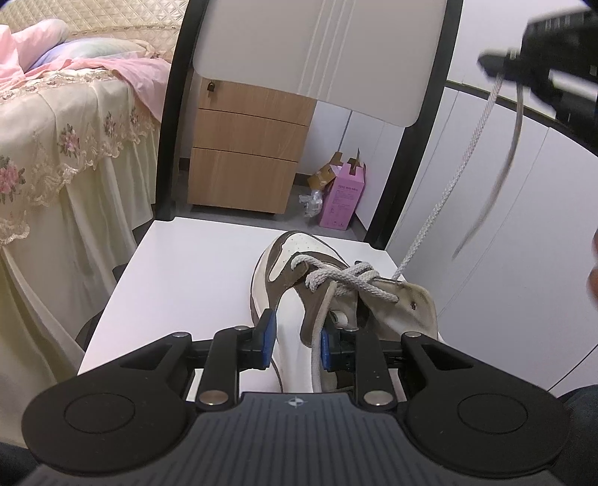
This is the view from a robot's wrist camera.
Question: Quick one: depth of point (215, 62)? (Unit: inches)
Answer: Around 10.1 inches.

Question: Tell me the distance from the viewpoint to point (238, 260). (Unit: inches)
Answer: Around 12.3 inches.

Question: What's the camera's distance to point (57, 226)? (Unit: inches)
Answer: Point (57, 226) sits about 11.6 inches away.

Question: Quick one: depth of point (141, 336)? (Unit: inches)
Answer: Approximately 7.8 inches.

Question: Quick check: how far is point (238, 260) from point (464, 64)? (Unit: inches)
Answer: That's roughly 33.8 inches.

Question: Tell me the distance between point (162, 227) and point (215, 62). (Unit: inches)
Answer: Around 8.3 inches, point to point.

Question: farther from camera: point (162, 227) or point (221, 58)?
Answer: It's point (162, 227).

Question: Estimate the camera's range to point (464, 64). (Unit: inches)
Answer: Its depth is about 23.2 inches.

